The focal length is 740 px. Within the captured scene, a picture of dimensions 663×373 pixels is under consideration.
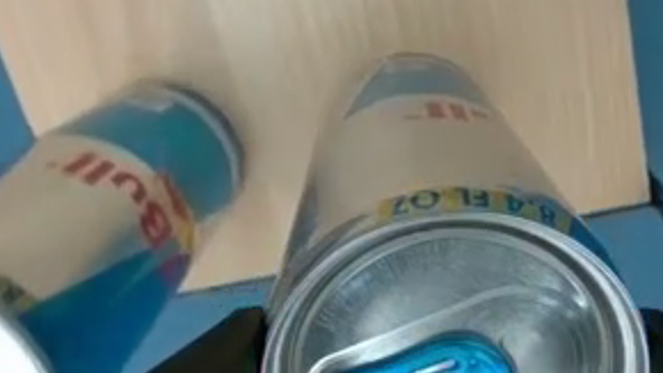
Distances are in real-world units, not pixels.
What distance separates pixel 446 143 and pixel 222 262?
15.8cm

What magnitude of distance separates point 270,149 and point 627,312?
0.170 meters

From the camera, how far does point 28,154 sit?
17.4 cm

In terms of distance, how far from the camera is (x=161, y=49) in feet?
0.794

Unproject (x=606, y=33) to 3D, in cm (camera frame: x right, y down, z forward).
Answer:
(8.5, -4.7, 22.3)

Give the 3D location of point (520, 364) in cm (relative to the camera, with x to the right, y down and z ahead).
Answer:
(2.5, 2.4, 9.6)

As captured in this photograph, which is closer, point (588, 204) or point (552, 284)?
point (552, 284)

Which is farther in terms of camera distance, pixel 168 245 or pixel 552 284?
pixel 168 245

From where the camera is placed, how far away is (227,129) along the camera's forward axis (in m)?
0.237

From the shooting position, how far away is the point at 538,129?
23.4cm

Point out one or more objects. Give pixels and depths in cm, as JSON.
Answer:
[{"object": "blue-and-silver can", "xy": [449, 346], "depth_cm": 9.3}]

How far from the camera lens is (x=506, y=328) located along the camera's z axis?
0.095 metres

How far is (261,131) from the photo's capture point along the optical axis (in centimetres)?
24.5

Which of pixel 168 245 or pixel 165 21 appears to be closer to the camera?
pixel 168 245

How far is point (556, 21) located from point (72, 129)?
142 mm

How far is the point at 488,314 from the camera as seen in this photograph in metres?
0.095

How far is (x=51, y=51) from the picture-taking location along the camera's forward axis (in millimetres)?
247

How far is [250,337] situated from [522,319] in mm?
35
